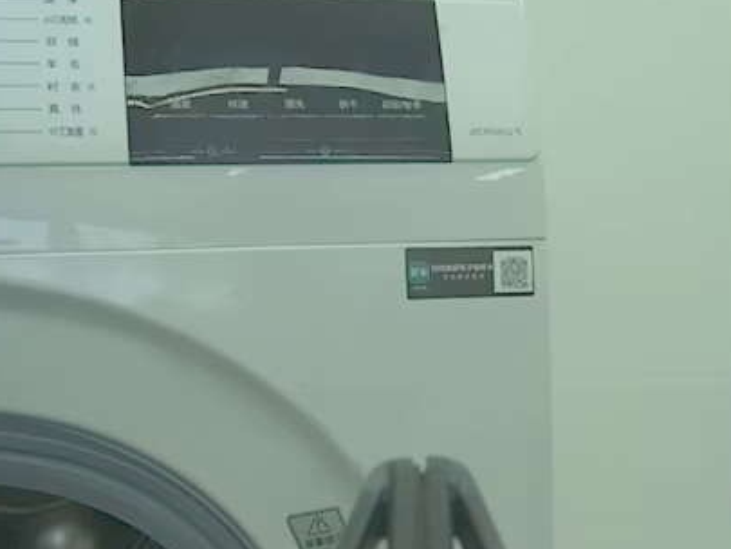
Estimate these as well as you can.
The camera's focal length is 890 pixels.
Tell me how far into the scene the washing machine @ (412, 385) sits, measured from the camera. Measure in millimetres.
406 millimetres
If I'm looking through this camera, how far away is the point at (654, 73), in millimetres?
1105 millimetres
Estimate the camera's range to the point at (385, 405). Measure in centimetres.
40.3 centimetres
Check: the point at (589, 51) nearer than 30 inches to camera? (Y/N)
N
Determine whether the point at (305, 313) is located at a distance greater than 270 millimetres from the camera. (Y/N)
Y
